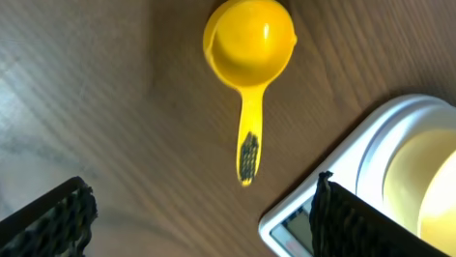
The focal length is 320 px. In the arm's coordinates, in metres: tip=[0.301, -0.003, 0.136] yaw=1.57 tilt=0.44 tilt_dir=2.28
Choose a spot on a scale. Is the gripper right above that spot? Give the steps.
Scale: pixel (412, 114)
Spot straight below the gripper: (137, 101)
Gap right in the image ≈ 0.231 m
Gap up in the image ≈ -0.018 m
Image right, in the arm's axes = (cos(yaw), sin(yaw)) = (cos(1.57), sin(1.57)) = (0.001, 1.000)
Image up, in the arm's axes = (-sin(yaw), cos(yaw)) = (-1.000, 0.001)
Move = gap right · image right + gap up · image up = 0.231 · (0.001, 1.000) + (-0.018) · (-1.000, 0.001) = (0.018, 0.231) m
New position = tip + move = (0.301, -0.003) + (0.018, 0.231) = (0.319, 0.228) m
Length of the move = √(0.018² + 0.231²) = 0.232 m
Lined up (within 0.02 m)? 0.232 ≥ 0.02, so no
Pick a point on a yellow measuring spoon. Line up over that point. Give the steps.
Yellow measuring spoon: pixel (248, 37)
Spot straight below the gripper: (137, 101)
Gap right in the image ≈ 0.082 m
Gap up in the image ≈ 0.047 m
Image right, in the arm's axes = (cos(yaw), sin(yaw)) = (cos(1.57), sin(1.57)) = (0.001, 1.000)
Image up, in the arm's axes = (-sin(yaw), cos(yaw)) = (-1.000, 0.001)
Move = gap right · image right + gap up · image up = 0.082 · (0.001, 1.000) + 0.047 · (-1.000, 0.001) = (-0.047, 0.082) m
New position = tip + move = (0.301, -0.003) + (-0.047, 0.082) = (0.254, 0.079) m
Length of the move = √((-0.047)² + 0.082²) = 0.095 m
Already lined up (within 0.02 m)? 0.095 ≥ 0.02, so no
